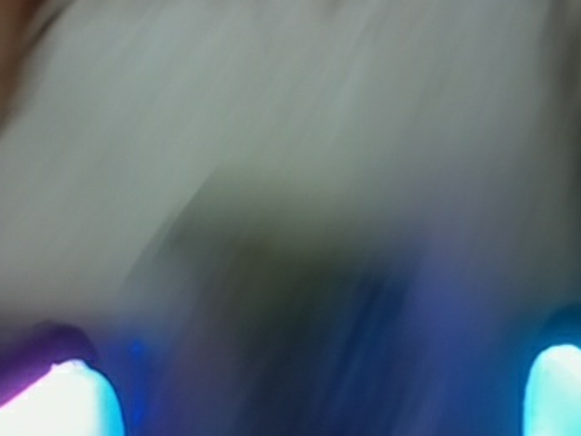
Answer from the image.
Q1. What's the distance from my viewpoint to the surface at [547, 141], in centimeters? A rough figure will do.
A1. 8 centimeters.

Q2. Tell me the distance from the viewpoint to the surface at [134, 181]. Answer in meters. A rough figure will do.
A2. 0.08 meters.

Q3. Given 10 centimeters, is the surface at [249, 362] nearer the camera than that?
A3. Yep.

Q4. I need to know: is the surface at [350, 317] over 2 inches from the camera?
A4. Yep.

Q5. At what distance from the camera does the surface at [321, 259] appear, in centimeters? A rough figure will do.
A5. 8 centimeters.

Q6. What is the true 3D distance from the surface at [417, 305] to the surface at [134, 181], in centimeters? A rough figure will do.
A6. 5 centimeters.

